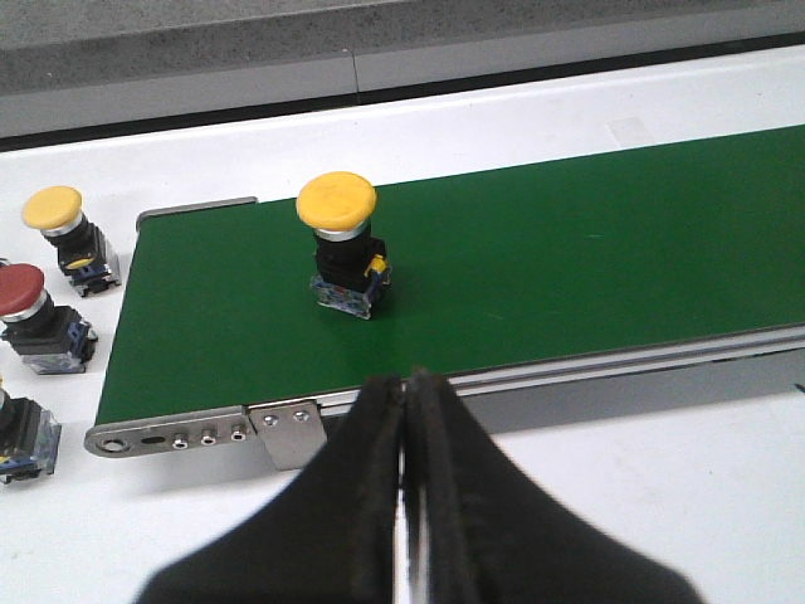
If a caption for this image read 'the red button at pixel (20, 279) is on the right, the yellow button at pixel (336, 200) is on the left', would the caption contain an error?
Yes
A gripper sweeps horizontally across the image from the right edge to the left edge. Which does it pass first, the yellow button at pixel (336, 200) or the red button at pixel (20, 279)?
The yellow button
